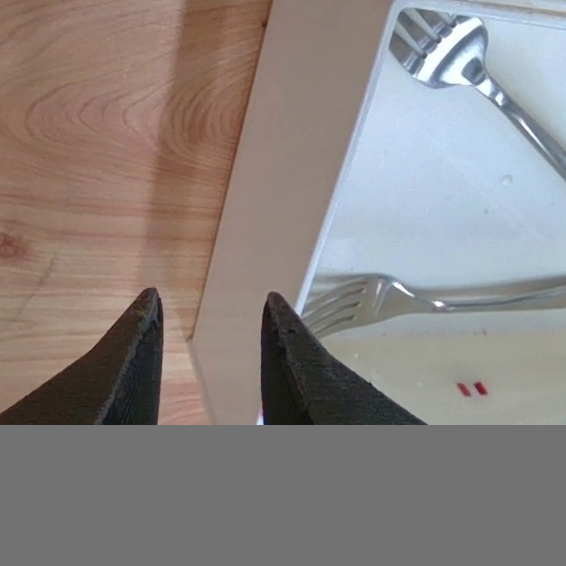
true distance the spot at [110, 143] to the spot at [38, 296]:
66 millimeters
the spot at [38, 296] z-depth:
262 millimeters
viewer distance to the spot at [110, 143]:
238 millimeters
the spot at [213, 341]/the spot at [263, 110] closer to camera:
the spot at [263, 110]
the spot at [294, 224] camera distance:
205 millimeters
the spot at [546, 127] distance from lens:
290 millimeters
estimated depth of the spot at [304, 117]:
200 millimeters
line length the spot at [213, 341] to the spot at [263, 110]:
92 millimeters
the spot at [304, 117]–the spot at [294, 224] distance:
29 millimeters
